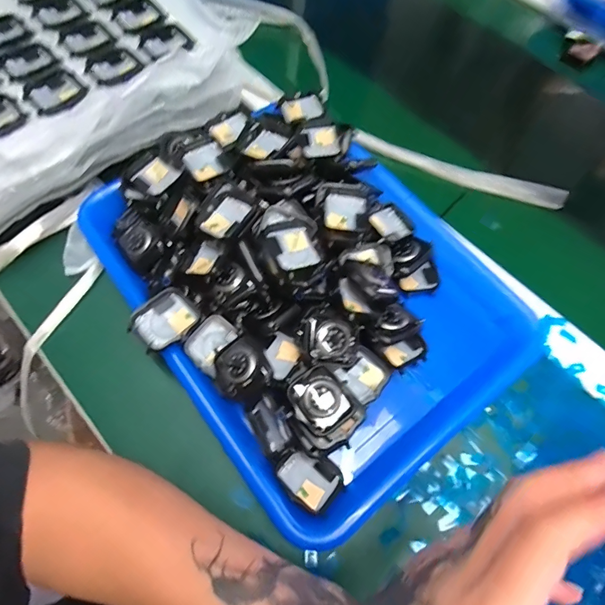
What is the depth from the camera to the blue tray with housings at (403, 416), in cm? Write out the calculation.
Edges: (107, 185), (398, 491)
Real size across the view ~ 34.2 cm
Apparent size = sqrt((398 - 107)**2 + (491 - 185)**2) = 422 px
Focal length ~ 390 px
Distance from the camera = focal length * real size / apparent size = 390 * 34.2 / 422 = 31.6 cm
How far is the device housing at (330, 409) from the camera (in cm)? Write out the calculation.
Edges: (291, 381), (348, 441)
Real size across the view ~ 5.8 cm
Apparent size = sqrt((348 - 291)**2 + (441 - 381)**2) = 83 px
Distance from the camera = focal length * real size / apparent size = 390 * 5.8 / 83 = 27.3 cm
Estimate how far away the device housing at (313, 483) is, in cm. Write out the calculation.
Edges: (285, 458), (334, 497)
Real size across the view ~ 4.4 cm
Apparent size = sqrt((334 - 285)**2 + (497 - 458)**2) = 63 px
Distance from the camera = focal length * real size / apparent size = 390 * 4.4 / 63 = 27.2 cm
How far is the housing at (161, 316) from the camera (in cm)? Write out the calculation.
Edges: (142, 341), (188, 298)
Real size across the view ~ 4.6 cm
Apparent size = sqrt((188 - 142)**2 + (341 - 298)**2) = 63 px
Distance from the camera = focal length * real size / apparent size = 390 * 4.6 / 63 = 28.5 cm
